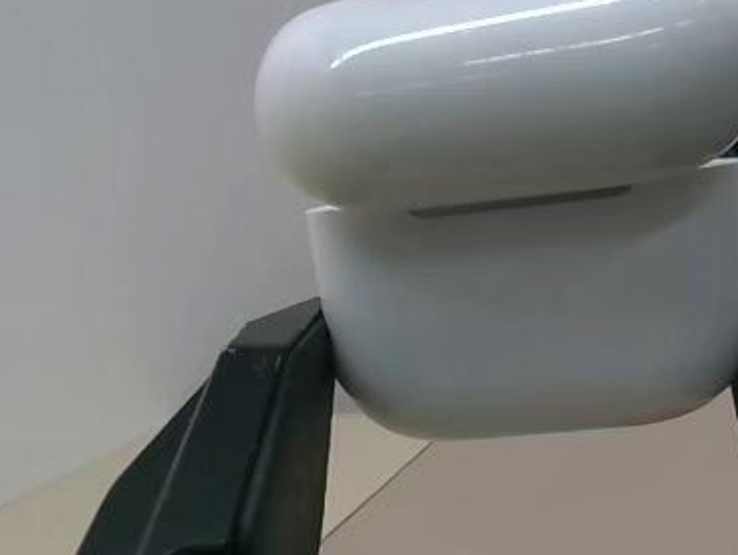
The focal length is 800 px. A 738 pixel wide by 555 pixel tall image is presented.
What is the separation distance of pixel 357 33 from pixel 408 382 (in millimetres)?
39

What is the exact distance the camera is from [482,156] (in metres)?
0.073

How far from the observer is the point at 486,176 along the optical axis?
0.244ft

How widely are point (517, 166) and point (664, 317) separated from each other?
0.025 meters

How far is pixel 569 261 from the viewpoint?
0.084 m

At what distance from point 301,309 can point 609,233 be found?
0.124ft

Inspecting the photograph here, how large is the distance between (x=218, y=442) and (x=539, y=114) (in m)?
0.040

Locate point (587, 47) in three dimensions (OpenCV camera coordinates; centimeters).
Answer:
(1.9, -2.0, 6.8)

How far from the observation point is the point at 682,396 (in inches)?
3.33

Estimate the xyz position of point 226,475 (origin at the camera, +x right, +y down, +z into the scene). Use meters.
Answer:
(-0.011, 0.016, 0.065)

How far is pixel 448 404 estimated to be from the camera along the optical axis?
90 millimetres

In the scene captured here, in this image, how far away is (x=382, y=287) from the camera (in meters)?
0.088

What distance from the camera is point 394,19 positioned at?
0.073 meters

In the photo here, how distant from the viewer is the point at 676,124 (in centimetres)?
7.0

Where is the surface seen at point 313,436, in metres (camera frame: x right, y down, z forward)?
(-0.006, 0.017, 0.087)

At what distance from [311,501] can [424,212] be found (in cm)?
3.3

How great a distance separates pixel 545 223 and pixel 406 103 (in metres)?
0.022

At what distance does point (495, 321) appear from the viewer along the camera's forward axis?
8.7 centimetres
